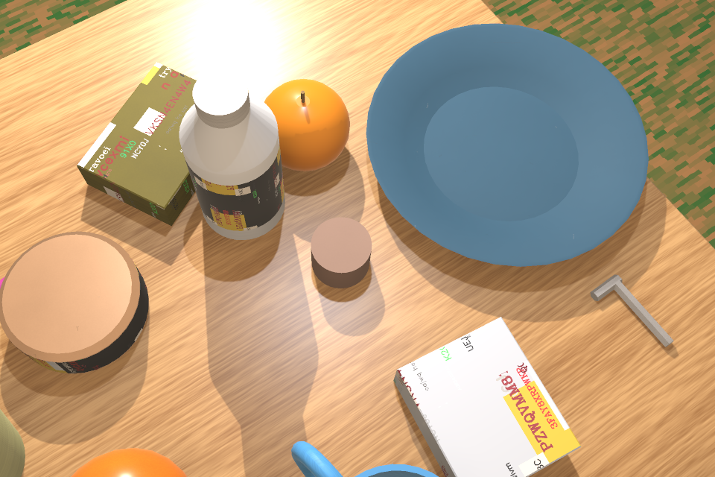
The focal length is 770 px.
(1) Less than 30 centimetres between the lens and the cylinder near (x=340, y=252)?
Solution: No.
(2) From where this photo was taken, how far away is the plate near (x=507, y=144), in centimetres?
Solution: Approx. 55.9 centimetres.
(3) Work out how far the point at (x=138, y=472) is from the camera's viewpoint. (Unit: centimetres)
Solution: Approx. 39.7 centimetres.
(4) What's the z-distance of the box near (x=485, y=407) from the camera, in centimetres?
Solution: Approx. 45.4 centimetres.
